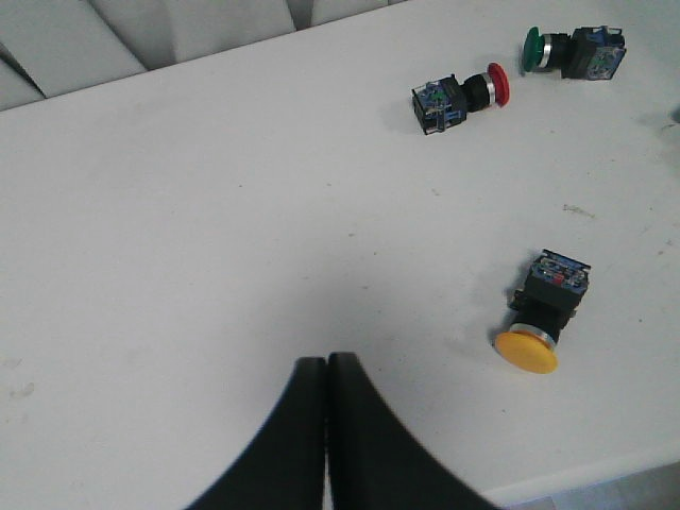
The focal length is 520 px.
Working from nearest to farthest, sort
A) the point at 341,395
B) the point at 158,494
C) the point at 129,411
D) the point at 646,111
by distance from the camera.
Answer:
the point at 341,395
the point at 158,494
the point at 129,411
the point at 646,111

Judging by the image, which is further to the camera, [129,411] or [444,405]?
[129,411]

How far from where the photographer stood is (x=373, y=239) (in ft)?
1.35

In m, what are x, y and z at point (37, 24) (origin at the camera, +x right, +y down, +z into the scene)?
(-0.274, -0.187, 0.474)

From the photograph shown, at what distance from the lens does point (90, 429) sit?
0.36 metres

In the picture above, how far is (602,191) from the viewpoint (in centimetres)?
40.5

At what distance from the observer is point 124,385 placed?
1.230 ft

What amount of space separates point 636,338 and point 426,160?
0.20 meters

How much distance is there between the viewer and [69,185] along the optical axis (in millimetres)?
483

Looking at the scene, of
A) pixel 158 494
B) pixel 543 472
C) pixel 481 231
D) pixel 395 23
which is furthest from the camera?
pixel 395 23

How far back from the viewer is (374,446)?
7.1cm

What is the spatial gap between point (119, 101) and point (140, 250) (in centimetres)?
18.4

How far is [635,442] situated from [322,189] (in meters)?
0.28

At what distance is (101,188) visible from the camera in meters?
0.47

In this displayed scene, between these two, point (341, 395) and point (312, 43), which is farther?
point (312, 43)

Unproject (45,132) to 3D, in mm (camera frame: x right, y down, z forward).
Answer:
(-294, -99, 522)

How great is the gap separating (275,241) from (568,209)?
230 mm

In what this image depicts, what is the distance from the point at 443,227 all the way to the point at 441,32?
22.7 centimetres

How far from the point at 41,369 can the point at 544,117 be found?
1.474ft

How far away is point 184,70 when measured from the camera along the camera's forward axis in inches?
21.27

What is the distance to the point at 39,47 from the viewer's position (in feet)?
1.62

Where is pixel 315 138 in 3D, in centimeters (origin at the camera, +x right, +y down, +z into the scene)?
(-2.3, -8.5, 47.3)

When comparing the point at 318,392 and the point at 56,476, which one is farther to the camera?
the point at 56,476
